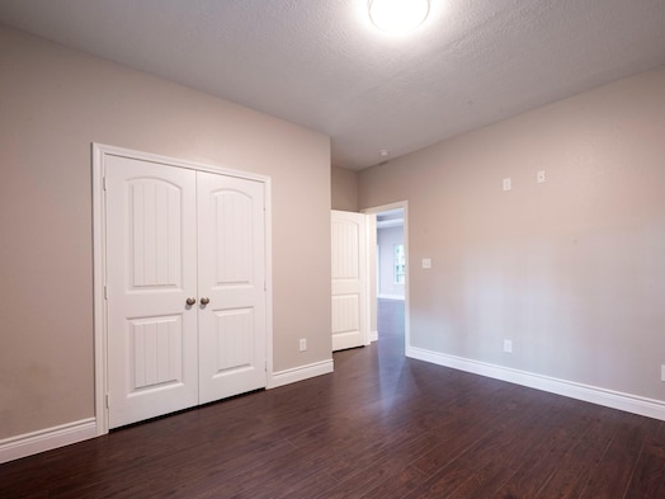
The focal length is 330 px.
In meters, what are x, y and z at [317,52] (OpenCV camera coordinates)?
(-0.10, -1.42, 2.36)

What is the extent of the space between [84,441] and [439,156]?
13.9 ft

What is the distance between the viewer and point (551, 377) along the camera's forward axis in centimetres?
300

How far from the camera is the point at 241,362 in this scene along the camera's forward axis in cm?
321

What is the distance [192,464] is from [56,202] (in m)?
1.94

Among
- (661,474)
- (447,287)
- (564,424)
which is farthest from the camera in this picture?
(447,287)

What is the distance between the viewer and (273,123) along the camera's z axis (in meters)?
3.44

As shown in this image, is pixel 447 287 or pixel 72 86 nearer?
pixel 72 86

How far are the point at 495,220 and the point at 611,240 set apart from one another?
1.04 meters

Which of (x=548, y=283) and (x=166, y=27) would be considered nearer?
(x=166, y=27)

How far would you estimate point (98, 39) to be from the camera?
235 cm

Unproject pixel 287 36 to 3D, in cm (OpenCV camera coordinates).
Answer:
(-29, -143, 221)

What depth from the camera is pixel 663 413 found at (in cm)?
235

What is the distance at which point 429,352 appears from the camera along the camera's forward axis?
4104 mm

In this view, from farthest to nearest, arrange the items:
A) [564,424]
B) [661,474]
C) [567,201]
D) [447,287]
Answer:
[447,287], [567,201], [564,424], [661,474]

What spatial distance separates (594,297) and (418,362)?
207cm

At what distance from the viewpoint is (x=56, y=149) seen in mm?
2388

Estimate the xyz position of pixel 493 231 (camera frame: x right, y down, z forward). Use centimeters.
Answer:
(176, -19, 345)

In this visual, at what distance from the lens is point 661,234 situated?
237cm

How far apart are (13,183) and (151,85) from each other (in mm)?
1178

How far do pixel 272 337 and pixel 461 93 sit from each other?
9.61ft

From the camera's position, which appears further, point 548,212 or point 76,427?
point 548,212

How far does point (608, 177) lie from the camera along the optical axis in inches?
103
